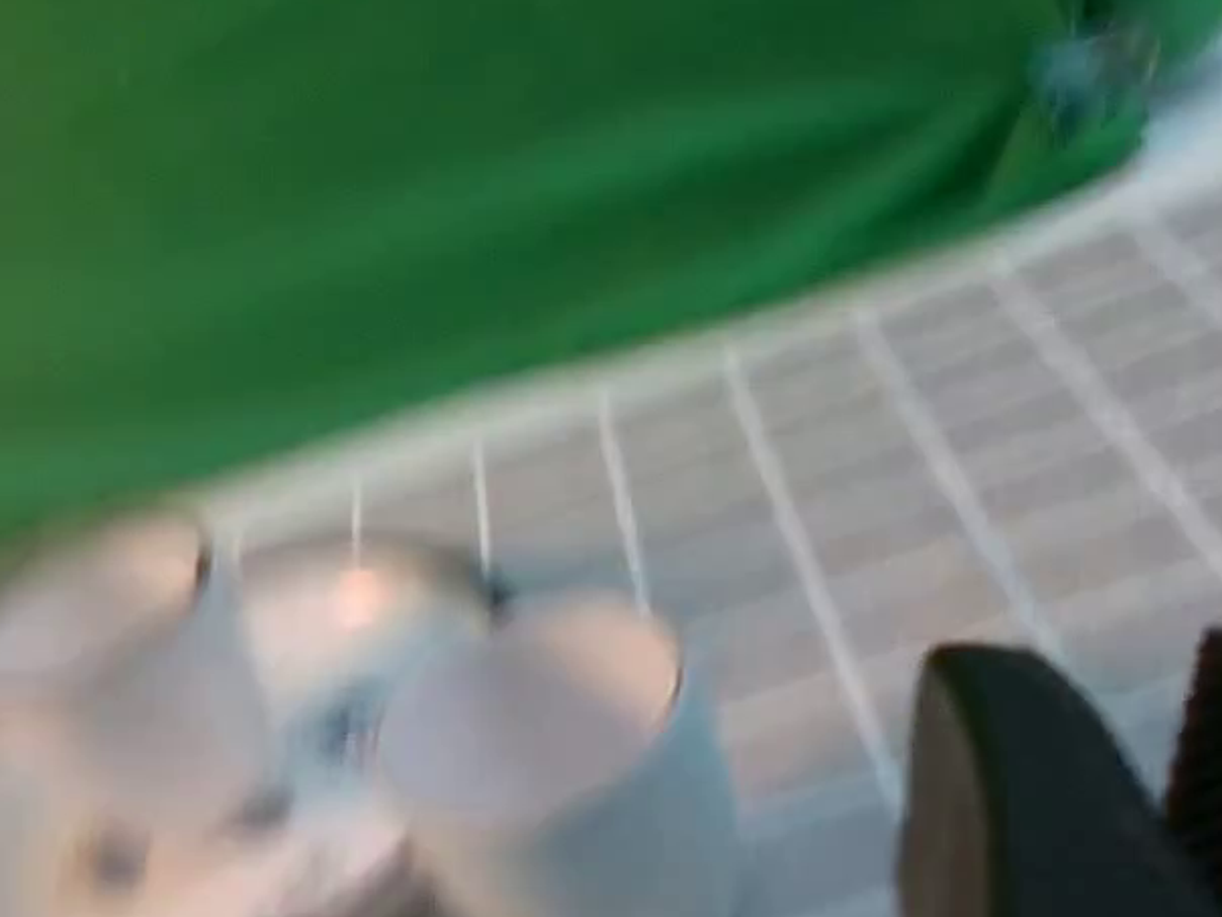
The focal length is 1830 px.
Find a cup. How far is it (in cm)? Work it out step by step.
Position in the image: (553, 766)
Edges: (435, 889), (719, 743)
Apparent size = √((719 − 435)² + (889 − 743)²) = 319 px
Actual size ≈ 6.3 cm
Depth = focal length × actual size / apparent size = 1830 × 6.3 / 319 = 36.1 cm
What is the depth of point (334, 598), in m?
0.544
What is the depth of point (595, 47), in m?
0.604
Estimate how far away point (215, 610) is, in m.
0.446
